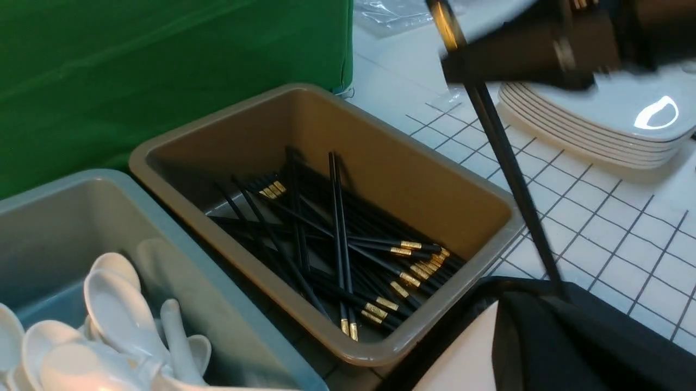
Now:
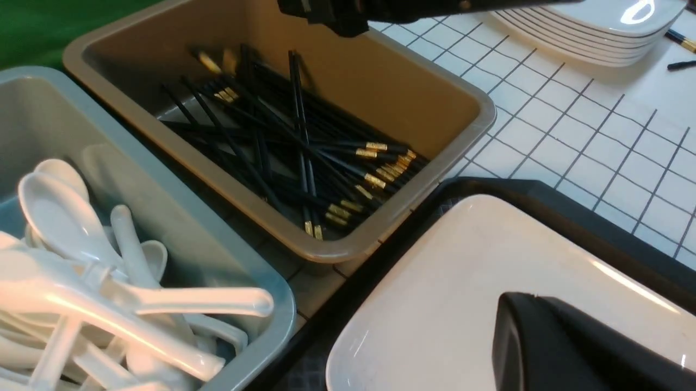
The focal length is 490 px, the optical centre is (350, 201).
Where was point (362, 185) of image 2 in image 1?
[397, 283]
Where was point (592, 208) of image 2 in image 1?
[628, 312]
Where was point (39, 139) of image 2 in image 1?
[100, 234]
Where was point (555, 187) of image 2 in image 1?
[589, 289]
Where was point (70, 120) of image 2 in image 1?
[132, 218]
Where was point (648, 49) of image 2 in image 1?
[673, 152]
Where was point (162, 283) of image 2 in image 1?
[206, 379]
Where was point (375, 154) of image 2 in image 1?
[409, 252]
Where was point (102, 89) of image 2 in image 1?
[163, 191]
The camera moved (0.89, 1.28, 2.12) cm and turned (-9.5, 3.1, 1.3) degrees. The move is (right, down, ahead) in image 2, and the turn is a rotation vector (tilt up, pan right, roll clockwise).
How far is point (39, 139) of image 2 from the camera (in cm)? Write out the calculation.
Match in image 1: (100, 234)
Lens distortion: small
Without the rotation = (100, 234) rotated by (9.5, -3.1, -1.3) degrees = (65, 158)
Disparity in x = 65 - 39 = 26 px
Pixels from centre = 65 - 350 = -285 px
Depth = (focal length × move right - pixels from centre × move ahead) / disparity = (490 × 0.89 - (-285) × 2.12) / 26 = (436.1 - (-604.2)) / 26 = 1040.3 / 26 = 40.0 cm
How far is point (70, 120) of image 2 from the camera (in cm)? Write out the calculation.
Match in image 1: (132, 218)
Lens distortion: small
Without the rotation = (132, 218) rotated by (9.5, -3.1, -1.3) degrees = (97, 141)
Disparity in x = 97 - 70 = 27 px
Pixels from centre = 97 - 350 = -253 px
Depth = (focal length × move right - pixels from centre × move ahead) / disparity = (490 × 0.89 - (-253) × 2.12) / 27 = (436.1 - (-536.36)) / 27 = 972.46 / 27 = 36.0 cm
